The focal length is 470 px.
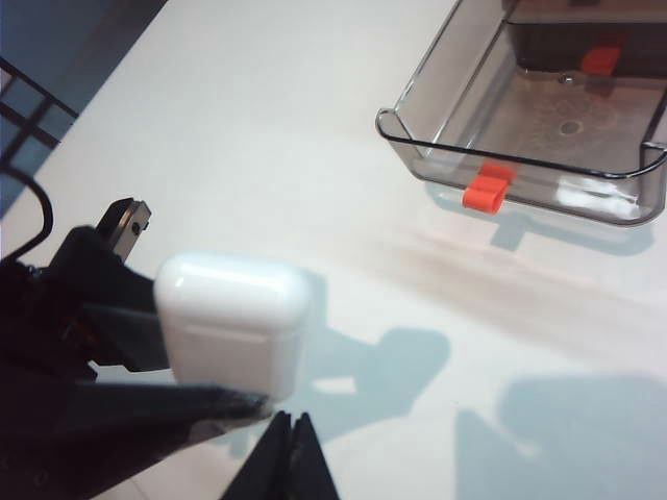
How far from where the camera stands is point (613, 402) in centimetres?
22.0

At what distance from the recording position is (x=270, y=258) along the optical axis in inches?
14.74

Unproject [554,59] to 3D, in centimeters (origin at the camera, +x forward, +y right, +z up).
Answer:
(30.5, 13.8, 12.1)

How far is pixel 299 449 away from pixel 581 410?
188mm

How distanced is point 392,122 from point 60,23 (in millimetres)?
2882

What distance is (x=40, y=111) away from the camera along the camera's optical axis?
7.408ft

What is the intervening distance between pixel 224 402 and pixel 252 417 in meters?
0.011

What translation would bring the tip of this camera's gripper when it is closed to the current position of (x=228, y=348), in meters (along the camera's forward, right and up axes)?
(0.035, -0.022, 0.010)

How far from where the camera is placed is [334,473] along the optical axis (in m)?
0.269

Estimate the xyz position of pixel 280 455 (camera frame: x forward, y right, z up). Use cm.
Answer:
(8.4, -1.0, -3.7)

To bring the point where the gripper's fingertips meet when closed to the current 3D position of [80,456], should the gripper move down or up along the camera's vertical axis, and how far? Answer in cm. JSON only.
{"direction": "down", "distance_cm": 3.3}

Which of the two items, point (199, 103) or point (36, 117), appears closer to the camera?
point (199, 103)

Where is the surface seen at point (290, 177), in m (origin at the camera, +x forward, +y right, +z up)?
(0.408, -0.042, 0.061)

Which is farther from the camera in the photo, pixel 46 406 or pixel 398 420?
pixel 398 420

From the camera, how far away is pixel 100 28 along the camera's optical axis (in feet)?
8.544

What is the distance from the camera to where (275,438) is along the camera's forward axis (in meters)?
0.087

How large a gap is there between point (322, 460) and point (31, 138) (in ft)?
8.772

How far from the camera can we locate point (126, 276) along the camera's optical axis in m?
0.170

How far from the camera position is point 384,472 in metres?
0.256

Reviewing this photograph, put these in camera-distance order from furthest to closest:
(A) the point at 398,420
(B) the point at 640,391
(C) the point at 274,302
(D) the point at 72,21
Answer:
1. (D) the point at 72,21
2. (A) the point at 398,420
3. (B) the point at 640,391
4. (C) the point at 274,302

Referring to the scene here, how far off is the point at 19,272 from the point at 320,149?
0.271 m

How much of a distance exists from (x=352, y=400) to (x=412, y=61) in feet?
0.919

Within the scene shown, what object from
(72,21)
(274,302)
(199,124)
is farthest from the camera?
(72,21)

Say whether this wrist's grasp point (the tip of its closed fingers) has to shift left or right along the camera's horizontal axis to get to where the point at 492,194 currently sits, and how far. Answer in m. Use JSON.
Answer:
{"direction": "right", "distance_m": 0.077}

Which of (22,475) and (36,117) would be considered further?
(36,117)

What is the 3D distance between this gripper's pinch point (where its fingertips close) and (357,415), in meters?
0.193

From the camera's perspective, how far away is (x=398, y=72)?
1.326 ft
